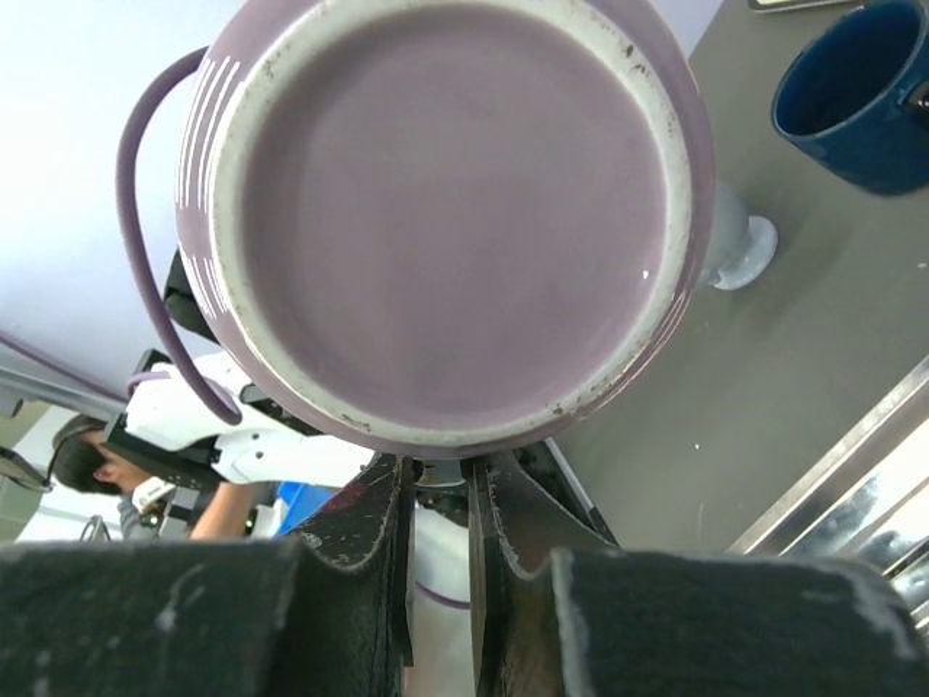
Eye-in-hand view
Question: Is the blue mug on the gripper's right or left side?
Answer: right

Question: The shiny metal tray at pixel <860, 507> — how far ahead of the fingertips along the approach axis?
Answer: 2.2 inches

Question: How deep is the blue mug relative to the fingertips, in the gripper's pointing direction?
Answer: 11.7 inches

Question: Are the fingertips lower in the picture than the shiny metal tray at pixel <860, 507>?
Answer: no

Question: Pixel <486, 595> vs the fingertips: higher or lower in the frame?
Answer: lower

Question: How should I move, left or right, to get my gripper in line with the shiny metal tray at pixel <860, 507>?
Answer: right

